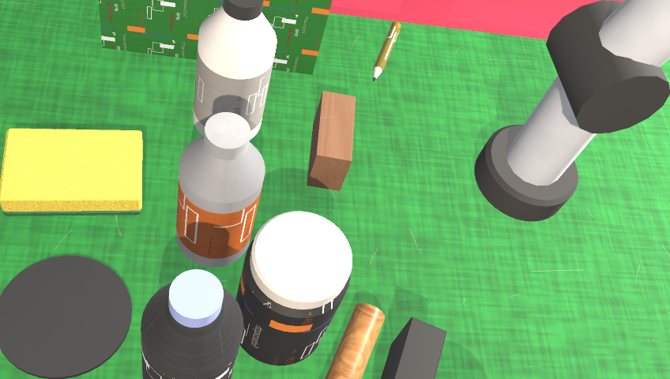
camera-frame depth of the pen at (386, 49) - 0.73 m
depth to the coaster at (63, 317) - 0.53 m
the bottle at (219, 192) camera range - 0.49 m
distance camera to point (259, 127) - 0.65 m
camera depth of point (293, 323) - 0.47 m
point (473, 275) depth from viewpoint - 0.62 m
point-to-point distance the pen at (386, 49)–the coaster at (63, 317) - 0.40 m
